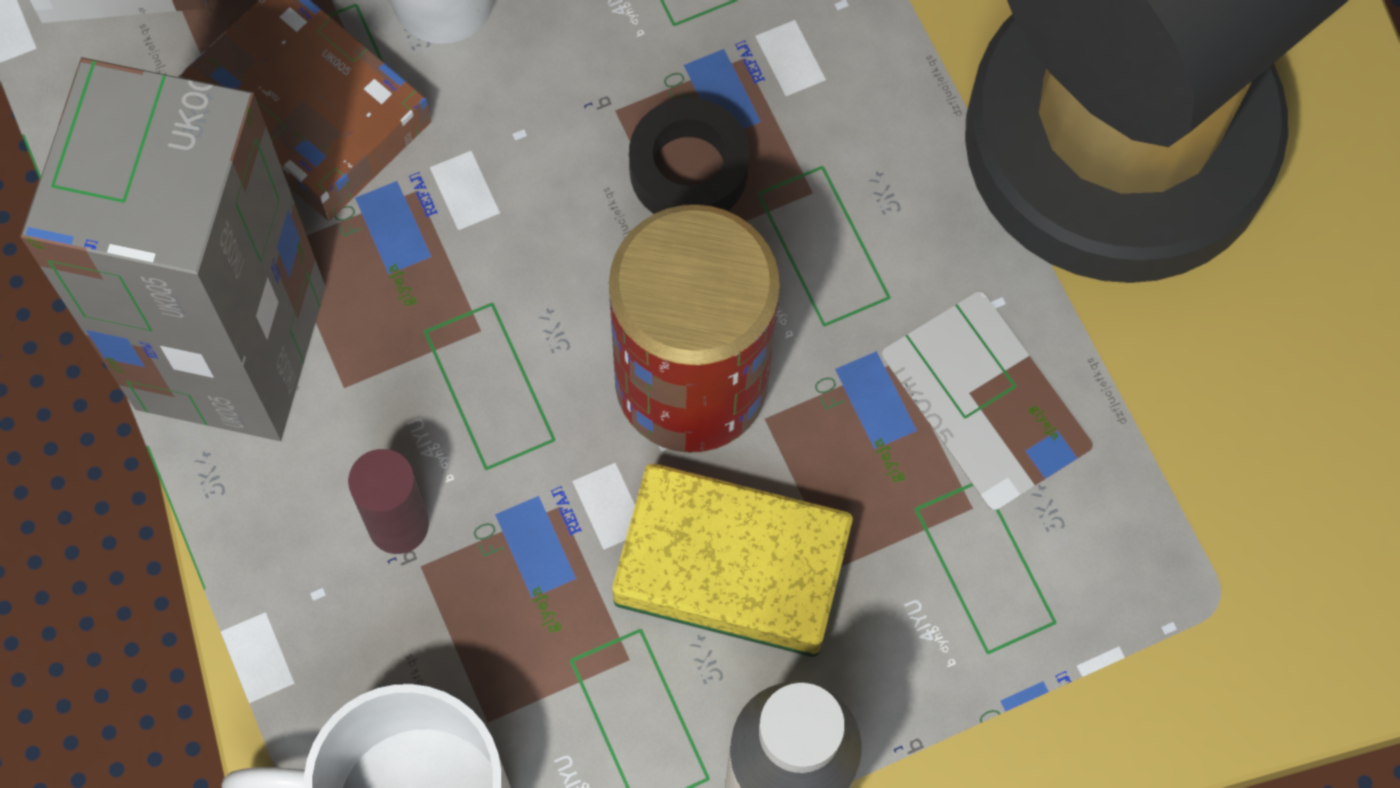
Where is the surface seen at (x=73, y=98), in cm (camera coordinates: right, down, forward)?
(-22.6, -10.6, 87.2)

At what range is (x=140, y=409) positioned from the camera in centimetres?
103.7

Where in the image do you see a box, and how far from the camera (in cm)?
(178,246), 85.5 cm

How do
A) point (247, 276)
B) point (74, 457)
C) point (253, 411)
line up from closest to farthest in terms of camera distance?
point (247, 276), point (253, 411), point (74, 457)

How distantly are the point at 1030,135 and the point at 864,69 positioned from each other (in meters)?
0.091

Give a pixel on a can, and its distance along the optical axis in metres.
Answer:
[692,326], 0.926 metres

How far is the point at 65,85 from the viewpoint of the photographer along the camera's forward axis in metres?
1.090

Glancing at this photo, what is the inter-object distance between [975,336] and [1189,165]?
11.7cm

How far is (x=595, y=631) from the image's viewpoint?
1012 mm

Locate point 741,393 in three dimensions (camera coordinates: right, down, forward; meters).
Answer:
(0.017, 0.000, 0.979)

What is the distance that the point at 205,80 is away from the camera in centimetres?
106.3

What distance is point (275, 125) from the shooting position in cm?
105.6

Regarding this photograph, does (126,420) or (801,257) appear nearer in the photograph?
(801,257)

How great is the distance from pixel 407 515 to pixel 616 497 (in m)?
0.098

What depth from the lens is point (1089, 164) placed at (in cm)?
102.8

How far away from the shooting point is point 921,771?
3.266 ft

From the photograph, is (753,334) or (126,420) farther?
(126,420)

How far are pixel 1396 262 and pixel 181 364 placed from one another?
1.729 feet

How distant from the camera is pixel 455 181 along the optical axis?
3.534 feet
